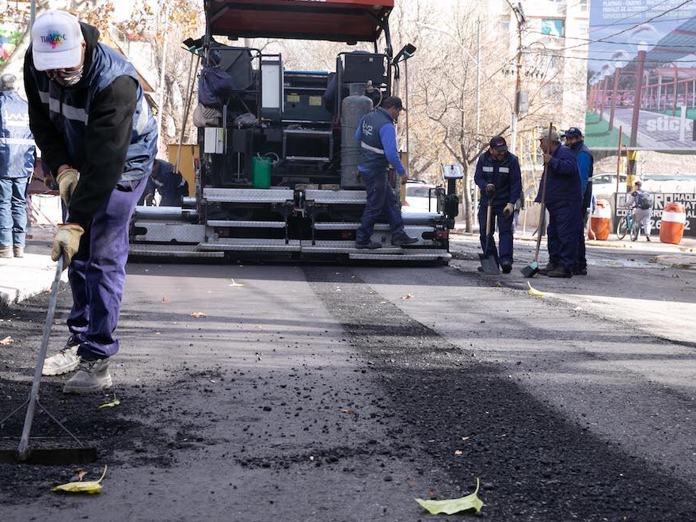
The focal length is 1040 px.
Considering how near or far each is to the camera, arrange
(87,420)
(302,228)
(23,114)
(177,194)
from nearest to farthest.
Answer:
(87,420)
(23,114)
(302,228)
(177,194)

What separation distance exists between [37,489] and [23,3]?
2786cm

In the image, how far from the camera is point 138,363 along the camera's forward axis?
5.60 metres

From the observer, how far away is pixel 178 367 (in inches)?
217

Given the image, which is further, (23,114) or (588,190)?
(588,190)

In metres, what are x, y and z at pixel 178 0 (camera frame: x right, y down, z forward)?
(-4.09, -6.29, 24.98)

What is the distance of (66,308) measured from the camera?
26.1 ft

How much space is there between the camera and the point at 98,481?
3383mm

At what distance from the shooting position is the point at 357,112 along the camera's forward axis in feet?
42.3

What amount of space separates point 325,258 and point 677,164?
60744 millimetres

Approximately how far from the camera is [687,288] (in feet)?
39.1

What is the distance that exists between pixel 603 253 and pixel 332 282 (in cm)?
1139

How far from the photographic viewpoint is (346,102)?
12994 millimetres

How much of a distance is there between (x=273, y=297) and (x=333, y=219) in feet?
13.2

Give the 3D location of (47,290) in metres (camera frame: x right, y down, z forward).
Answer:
(-2.61, 0.25, 9.05)

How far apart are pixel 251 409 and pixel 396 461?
1.00 meters

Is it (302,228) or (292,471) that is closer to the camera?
(292,471)

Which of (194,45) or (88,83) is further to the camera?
(194,45)

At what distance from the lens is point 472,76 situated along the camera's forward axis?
47.4 metres

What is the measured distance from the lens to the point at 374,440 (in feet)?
13.2

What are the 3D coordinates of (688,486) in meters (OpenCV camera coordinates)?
(1.14, 0.76, 3.54)

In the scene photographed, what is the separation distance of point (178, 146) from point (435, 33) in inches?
1377

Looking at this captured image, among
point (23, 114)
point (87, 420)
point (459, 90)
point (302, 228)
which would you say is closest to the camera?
point (87, 420)
